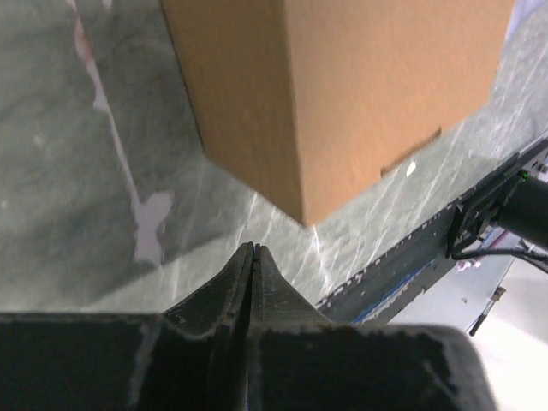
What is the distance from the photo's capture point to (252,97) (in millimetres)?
87

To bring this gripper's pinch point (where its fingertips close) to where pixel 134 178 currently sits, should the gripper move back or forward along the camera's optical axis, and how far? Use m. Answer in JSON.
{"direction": "back", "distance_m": 0.032}

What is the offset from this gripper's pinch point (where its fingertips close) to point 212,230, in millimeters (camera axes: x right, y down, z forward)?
(-17, -8, 3)

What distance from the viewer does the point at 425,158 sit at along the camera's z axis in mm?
249

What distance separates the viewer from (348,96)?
8.5 centimetres

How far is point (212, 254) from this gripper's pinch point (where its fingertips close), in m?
0.021

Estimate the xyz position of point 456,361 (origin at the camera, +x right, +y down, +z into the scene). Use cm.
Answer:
(1.6, 1.4, 3.2)

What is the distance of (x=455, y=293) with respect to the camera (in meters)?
0.528

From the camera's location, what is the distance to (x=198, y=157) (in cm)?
12.9

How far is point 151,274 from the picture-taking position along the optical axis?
0.141 m

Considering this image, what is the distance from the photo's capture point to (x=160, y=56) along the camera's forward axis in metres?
0.104

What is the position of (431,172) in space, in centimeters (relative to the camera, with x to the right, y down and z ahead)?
(11.5, -2.4, 27.0)

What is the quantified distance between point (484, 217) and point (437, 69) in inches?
12.85

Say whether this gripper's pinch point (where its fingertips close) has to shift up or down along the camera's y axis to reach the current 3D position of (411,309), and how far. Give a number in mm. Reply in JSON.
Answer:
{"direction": "down", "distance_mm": 97}

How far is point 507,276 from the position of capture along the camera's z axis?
885mm

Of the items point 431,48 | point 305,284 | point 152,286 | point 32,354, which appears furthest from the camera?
point 305,284

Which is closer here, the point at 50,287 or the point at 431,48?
the point at 431,48

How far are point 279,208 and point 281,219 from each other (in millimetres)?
72

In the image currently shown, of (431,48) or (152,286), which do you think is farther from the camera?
(152,286)

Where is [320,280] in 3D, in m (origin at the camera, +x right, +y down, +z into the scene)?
(0.030, 0.048, 0.237)

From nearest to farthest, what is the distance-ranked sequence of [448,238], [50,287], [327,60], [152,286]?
1. [327,60]
2. [50,287]
3. [152,286]
4. [448,238]

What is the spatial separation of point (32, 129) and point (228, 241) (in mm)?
88

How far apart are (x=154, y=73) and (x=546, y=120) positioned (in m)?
0.451

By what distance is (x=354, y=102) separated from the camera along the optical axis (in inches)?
3.45

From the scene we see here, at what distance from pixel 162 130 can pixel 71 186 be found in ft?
0.102

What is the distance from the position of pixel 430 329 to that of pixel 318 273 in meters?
0.198

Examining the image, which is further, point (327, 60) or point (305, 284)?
point (305, 284)
